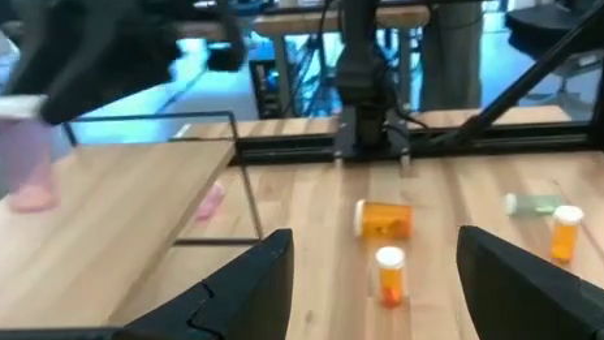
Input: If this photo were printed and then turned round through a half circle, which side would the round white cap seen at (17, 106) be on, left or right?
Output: right
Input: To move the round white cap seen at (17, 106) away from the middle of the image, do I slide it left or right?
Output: left
